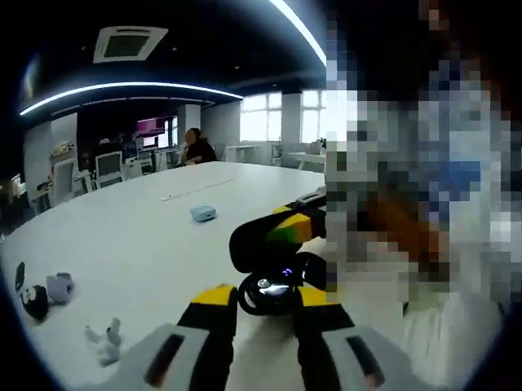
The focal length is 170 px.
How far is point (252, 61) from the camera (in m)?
2.510
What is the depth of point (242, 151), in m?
4.690
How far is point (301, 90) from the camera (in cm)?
389.9
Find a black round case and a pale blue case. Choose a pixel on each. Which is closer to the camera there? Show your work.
Black round case: pixel (269, 292), depth ≈ 10.2 cm
Pale blue case: pixel (203, 213), depth ≈ 33.7 cm
Comparison: 10.2 < 33.7
Answer: black round case
